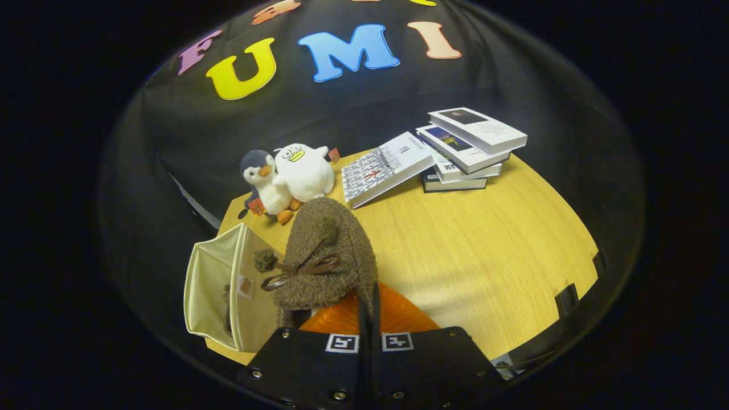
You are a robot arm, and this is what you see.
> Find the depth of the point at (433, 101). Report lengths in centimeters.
63.9 centimetres.
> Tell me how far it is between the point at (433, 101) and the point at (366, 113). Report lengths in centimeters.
30.1 centimetres.
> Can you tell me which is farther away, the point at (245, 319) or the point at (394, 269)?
The point at (394, 269).
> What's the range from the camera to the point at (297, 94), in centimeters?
54.1 centimetres.
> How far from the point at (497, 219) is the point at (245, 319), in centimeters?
51.1 centimetres.
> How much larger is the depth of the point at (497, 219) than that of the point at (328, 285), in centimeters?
22.7 centimetres.
